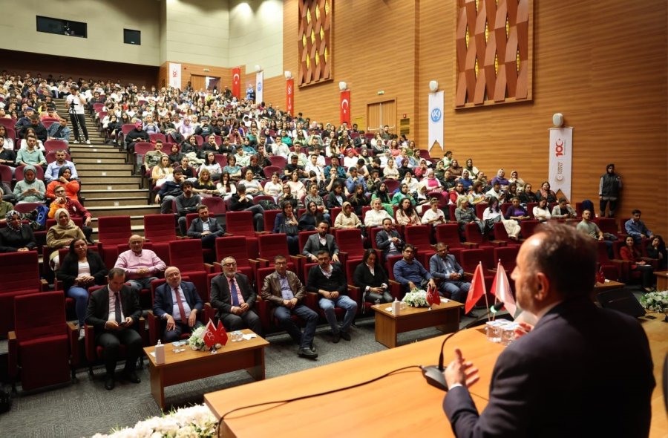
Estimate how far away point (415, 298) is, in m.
4.379
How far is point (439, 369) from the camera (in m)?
1.414
